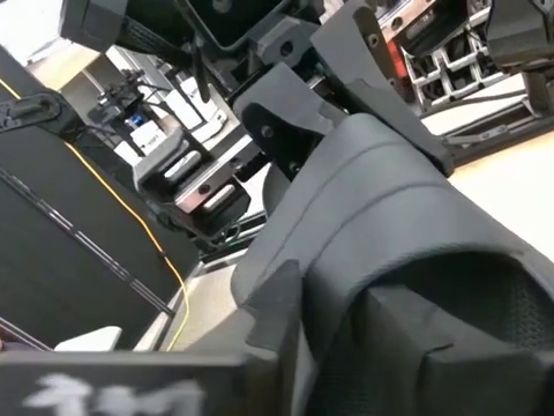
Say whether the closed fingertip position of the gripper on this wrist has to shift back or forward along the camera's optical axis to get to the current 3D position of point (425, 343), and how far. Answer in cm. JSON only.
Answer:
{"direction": "back", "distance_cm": 4.9}

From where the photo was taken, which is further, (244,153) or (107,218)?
(107,218)

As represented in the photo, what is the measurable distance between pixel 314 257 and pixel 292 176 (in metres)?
0.068

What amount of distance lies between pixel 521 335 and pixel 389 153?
6.3cm

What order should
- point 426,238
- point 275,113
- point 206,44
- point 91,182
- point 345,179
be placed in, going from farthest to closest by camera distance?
point 91,182 > point 206,44 > point 275,113 > point 345,179 > point 426,238

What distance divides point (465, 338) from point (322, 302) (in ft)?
0.140

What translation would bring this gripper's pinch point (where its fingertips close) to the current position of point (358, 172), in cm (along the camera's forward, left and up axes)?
(0.7, -1.2, 3.0)

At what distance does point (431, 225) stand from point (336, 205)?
0.095 feet

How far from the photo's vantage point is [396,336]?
0.224 feet

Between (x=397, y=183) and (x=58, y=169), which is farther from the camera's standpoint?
(x=58, y=169)

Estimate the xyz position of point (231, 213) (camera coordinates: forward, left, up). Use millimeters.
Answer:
(205, 25, -3)

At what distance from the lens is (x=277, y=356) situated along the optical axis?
0.057 m

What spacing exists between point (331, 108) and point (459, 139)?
45.3 centimetres

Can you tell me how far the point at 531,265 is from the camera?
9.7cm

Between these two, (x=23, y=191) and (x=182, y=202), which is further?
(x=23, y=191)

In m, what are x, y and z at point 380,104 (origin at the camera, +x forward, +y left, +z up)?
(0.142, -0.039, 0.039)

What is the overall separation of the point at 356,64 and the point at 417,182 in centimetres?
6.8

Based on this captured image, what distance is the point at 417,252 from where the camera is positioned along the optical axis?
3.51 inches

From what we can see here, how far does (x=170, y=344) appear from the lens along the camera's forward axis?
2.178m

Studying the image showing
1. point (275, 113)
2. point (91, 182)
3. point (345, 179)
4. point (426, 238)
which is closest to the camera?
point (426, 238)

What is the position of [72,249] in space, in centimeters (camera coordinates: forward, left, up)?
(222.1, 120.1, -24.1)

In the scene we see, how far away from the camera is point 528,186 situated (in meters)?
0.428

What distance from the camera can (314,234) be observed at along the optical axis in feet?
0.379

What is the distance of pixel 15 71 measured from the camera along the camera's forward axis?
7.270 feet

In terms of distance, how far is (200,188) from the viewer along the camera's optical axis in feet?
0.603

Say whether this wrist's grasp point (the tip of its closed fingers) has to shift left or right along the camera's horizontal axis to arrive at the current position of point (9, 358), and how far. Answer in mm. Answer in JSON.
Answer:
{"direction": "left", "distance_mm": 39}

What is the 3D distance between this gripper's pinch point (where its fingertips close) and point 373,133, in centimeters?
5.1
